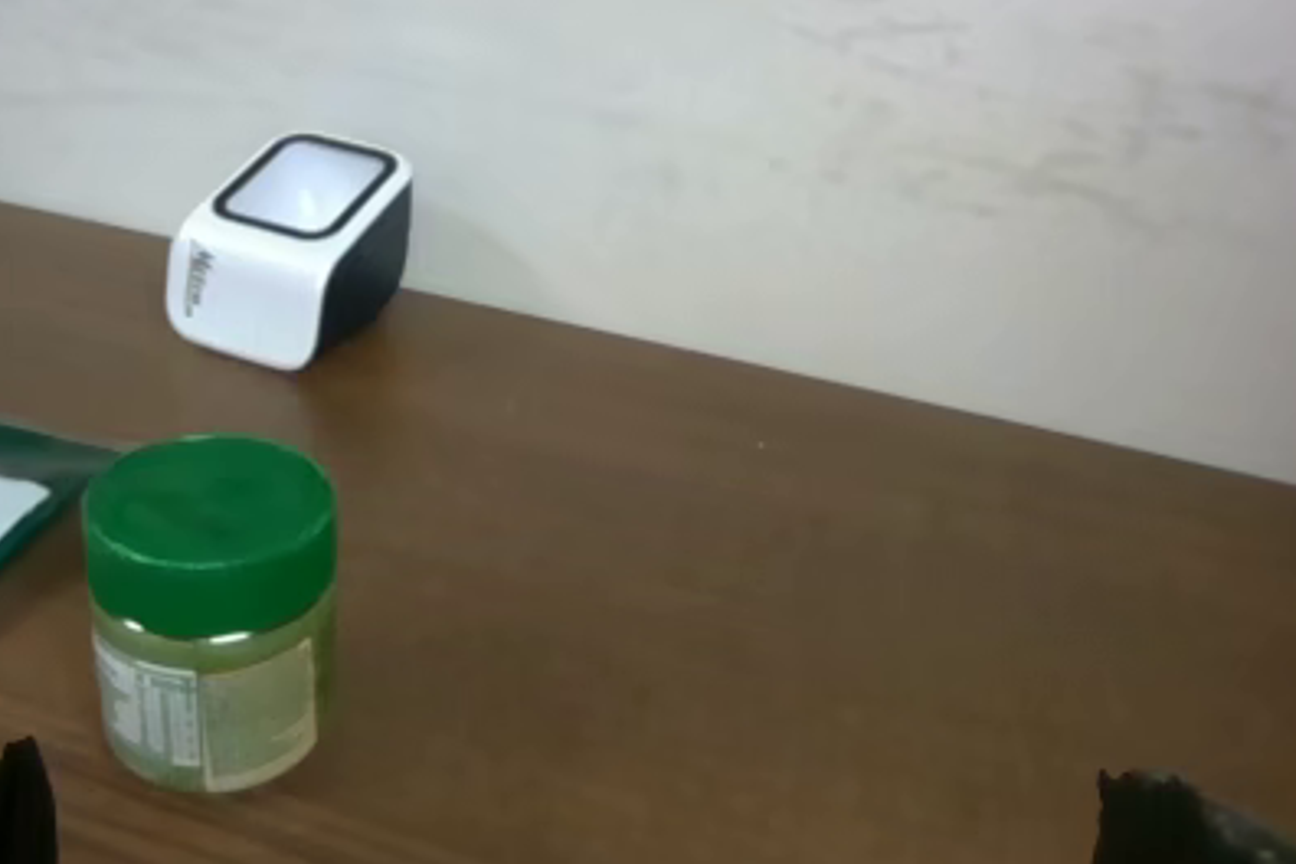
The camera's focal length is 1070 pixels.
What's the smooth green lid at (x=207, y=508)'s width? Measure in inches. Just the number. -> 2.5
